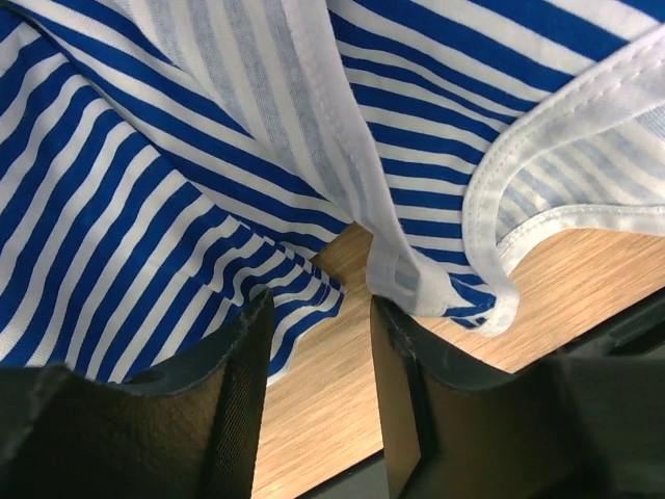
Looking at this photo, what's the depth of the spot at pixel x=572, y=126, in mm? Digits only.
112

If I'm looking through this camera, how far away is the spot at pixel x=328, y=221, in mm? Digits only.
134

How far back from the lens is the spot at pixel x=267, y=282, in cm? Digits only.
14.1

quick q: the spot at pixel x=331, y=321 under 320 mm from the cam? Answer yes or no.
Yes.

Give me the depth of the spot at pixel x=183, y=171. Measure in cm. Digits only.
12.8

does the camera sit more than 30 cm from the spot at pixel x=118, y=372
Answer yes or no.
No.

